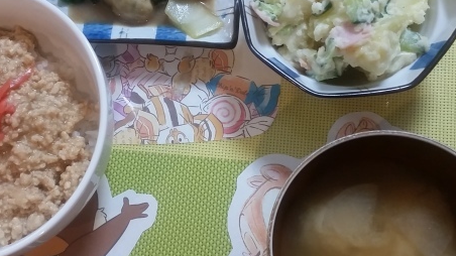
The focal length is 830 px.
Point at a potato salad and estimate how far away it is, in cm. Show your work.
Location: (345, 7)
Edge pixels: (252, 7), (426, 5)
Size in the image = sqrt((426 - 252)**2 + (7 - 5)**2) = 174 px
True size ~ 8.6 cm
Depth = focal length * true size / size in the image = 830 * 8.6 / 174 = 41.0 cm
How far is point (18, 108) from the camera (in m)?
0.403
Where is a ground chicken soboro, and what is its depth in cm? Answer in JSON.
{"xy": [11, 160], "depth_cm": 40.0}
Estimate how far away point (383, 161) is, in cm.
38.5
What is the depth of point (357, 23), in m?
0.401
